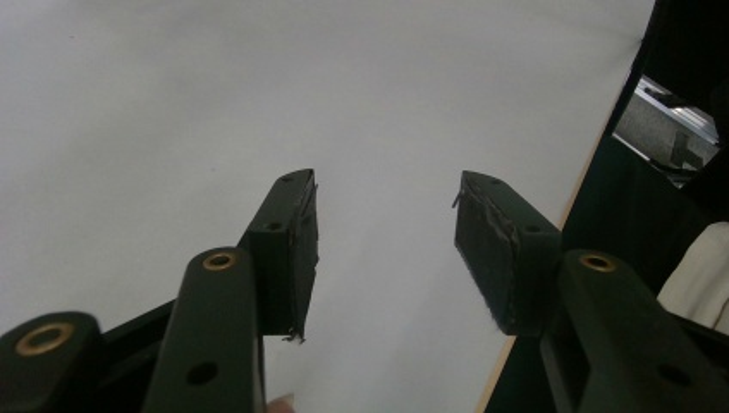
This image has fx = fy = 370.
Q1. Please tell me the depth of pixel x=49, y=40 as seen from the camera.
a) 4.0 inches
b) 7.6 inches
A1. b)

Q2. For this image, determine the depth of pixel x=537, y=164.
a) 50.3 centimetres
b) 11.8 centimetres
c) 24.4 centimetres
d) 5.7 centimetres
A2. c)

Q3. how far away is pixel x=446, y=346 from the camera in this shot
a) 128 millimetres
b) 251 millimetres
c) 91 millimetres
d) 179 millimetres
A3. d)

